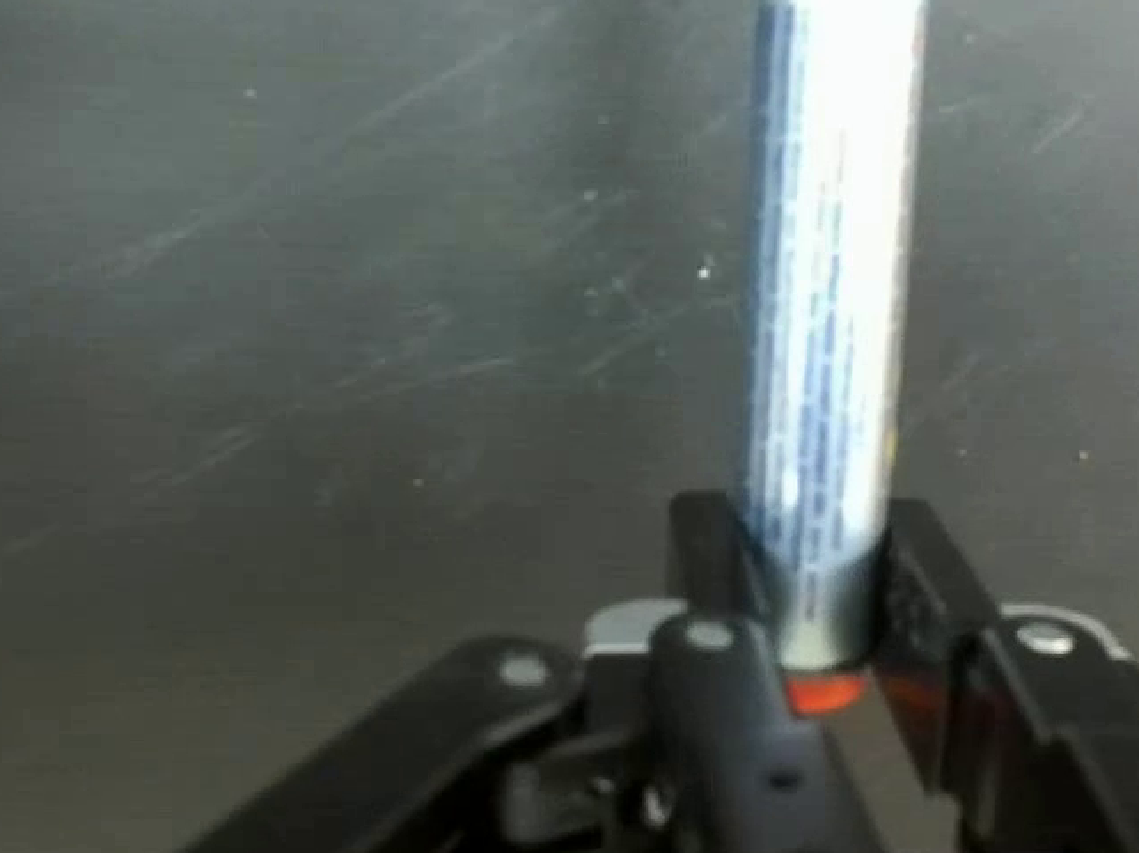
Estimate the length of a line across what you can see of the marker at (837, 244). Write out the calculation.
Actual size ≈ 1.8 cm
Endpoints: (754, 240), (910, 248)
Apparent size = sqrt((910 - 754)^2 + (248 - 240)^2) = 156 px
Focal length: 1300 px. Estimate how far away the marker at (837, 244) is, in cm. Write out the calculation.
Depth = focal length * actual size / apparent size = 1300 * 1.8 / 156 = 15.0 cm
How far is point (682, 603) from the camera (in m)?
0.14
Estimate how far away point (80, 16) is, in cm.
19.4
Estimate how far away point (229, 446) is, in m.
0.22
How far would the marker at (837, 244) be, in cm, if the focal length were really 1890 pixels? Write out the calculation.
Depth = focal length * actual size / apparent size = 1890 * 1.8 / 156 = 21.8 cm
